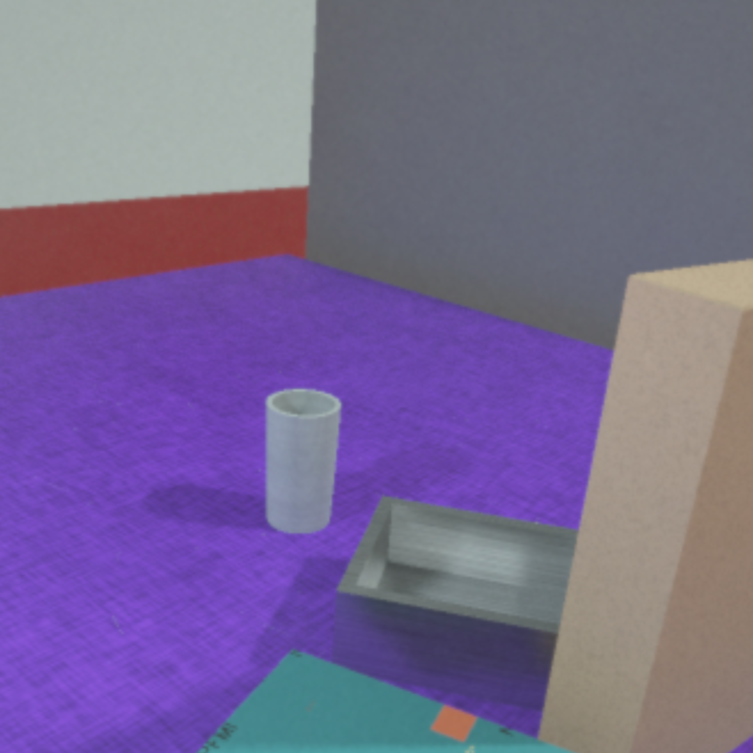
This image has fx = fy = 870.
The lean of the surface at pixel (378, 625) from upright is 0°.
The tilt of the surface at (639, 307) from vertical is 0°.
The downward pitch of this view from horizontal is 20°.
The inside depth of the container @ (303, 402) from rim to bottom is 64 millimeters.
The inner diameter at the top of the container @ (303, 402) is 34 millimeters.
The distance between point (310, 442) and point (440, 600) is 106 millimeters.
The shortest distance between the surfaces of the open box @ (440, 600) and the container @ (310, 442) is 43 millimeters.
